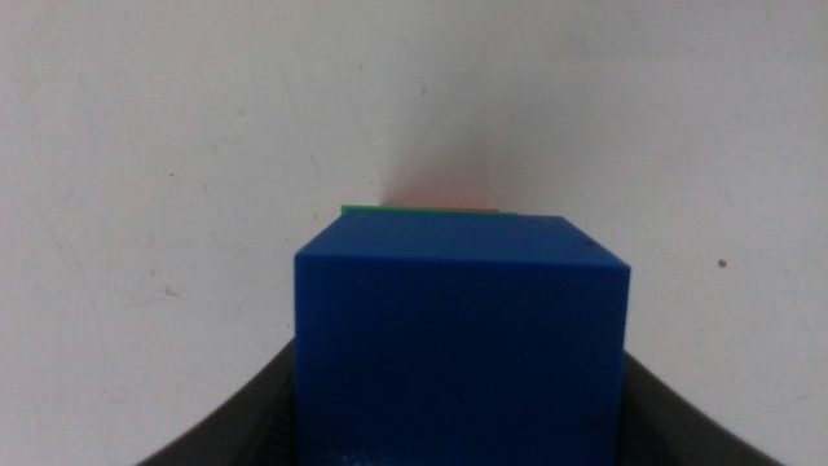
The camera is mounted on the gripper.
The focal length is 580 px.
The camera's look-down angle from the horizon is 88 deg.
